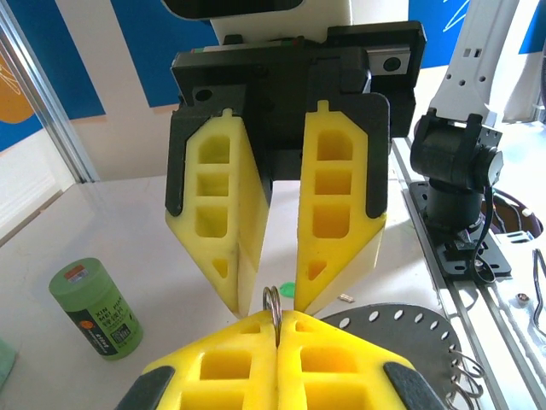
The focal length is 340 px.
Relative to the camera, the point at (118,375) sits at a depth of 13.6 in.
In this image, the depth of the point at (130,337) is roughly 14.1 in.
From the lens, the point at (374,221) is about 3.8 in away.
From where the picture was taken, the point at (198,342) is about 2.9 in away.
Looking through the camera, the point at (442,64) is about 24.4 in away.
